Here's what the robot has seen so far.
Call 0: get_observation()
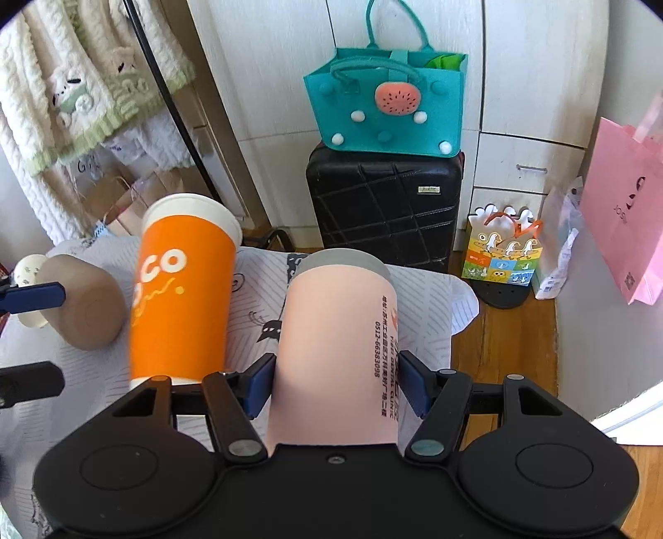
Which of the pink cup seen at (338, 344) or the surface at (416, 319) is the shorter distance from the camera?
the pink cup seen at (338, 344)
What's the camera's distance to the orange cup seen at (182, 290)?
16.5 cm
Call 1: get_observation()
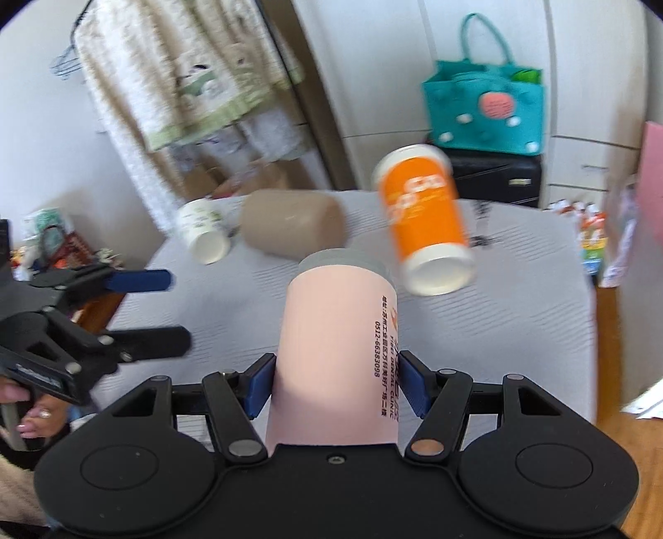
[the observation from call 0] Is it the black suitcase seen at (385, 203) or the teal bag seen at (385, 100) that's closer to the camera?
the teal bag
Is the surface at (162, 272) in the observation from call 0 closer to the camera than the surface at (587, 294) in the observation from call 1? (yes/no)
yes
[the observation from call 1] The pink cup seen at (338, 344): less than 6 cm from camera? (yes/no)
no
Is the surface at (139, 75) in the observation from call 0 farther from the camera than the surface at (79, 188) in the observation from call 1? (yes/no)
no
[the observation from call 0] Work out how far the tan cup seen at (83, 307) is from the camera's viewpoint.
18.9 cm
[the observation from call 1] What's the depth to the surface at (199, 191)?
130.2 cm
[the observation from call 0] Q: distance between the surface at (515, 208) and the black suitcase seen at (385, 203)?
49.5 cm
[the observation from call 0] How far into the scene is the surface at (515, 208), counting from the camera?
83.6 cm
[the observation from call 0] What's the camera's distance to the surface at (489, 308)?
94.4 cm
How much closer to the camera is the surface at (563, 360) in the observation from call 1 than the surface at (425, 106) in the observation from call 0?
28.4 cm
